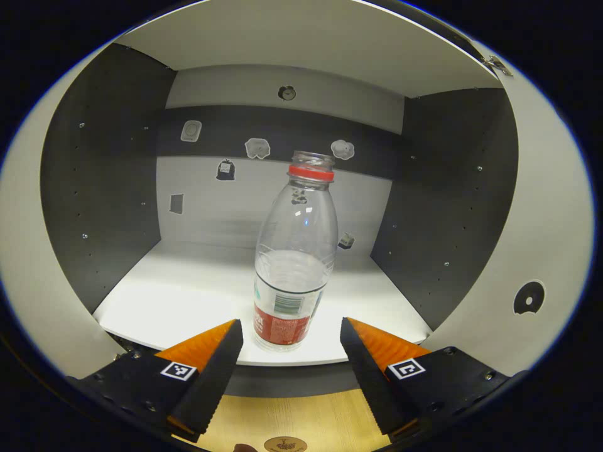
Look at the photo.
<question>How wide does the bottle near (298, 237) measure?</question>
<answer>5.6 centimeters</answer>
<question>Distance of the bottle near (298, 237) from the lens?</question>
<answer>12.5 centimeters</answer>
